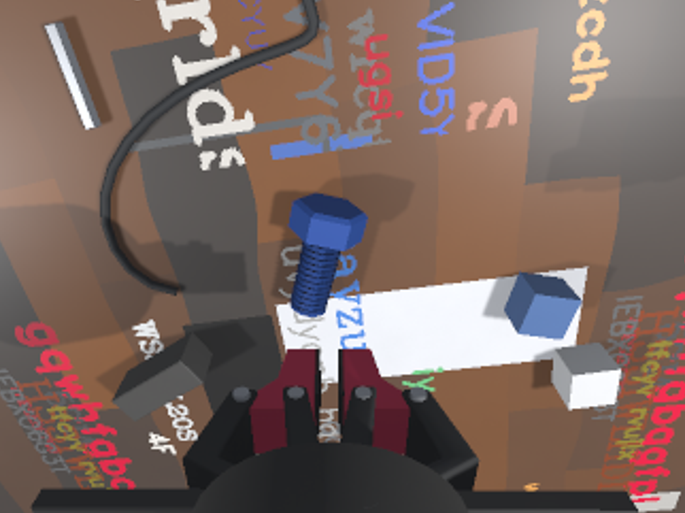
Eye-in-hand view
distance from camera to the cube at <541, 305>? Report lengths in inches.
9.9
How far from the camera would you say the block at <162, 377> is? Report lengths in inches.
10.1
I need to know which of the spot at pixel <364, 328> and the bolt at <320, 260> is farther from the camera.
spot at pixel <364, 328>
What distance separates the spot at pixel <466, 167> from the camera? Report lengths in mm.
247
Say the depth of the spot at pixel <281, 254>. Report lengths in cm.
26.1
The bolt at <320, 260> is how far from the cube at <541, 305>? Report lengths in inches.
4.5
